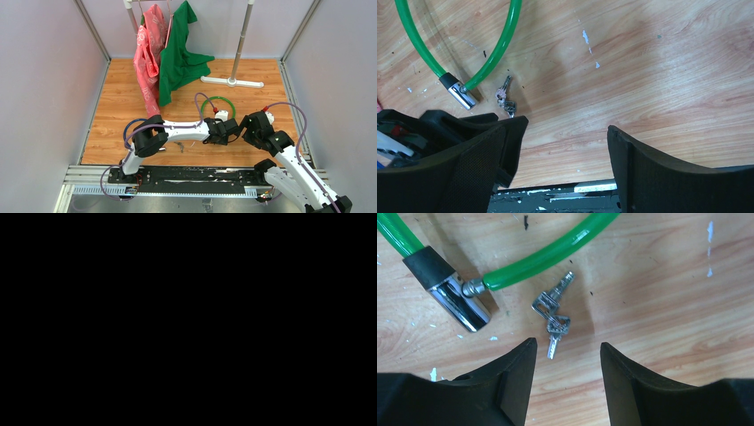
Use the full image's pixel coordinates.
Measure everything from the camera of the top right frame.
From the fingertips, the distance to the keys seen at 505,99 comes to 5.6 inches.
